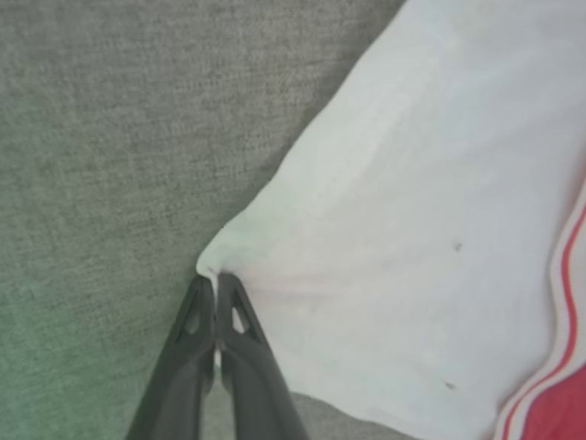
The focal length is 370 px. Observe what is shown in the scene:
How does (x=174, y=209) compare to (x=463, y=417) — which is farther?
(x=463, y=417)

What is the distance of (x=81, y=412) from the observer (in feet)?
0.276

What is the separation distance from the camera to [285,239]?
0.301 feet

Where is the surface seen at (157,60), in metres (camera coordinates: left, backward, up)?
(0.028, -0.071, 0.033)

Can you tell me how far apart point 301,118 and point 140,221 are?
0.043 metres

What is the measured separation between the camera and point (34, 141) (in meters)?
0.066

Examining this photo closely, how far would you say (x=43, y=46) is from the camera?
0.064m

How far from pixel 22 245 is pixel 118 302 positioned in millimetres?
25

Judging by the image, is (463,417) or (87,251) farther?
(463,417)

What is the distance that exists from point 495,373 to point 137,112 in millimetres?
146

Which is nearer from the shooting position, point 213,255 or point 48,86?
point 48,86

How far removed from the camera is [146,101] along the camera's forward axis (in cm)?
7.2

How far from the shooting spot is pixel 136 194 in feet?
0.249

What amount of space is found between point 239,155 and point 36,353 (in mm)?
67

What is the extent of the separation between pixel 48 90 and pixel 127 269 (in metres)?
0.041

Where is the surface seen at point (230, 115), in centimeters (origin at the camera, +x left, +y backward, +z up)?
(1.4, -7.9, 2.3)

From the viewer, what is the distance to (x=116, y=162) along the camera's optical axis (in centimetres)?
7.3

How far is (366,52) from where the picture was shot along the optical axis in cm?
8.7

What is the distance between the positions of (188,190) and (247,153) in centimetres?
1.6

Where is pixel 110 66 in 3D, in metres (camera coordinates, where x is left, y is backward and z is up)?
(0.036, -0.069, 0.031)

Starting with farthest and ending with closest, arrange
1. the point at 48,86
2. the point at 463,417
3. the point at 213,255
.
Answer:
1. the point at 463,417
2. the point at 213,255
3. the point at 48,86

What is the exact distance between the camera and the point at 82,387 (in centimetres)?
8.2

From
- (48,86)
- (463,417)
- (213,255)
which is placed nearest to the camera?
(48,86)
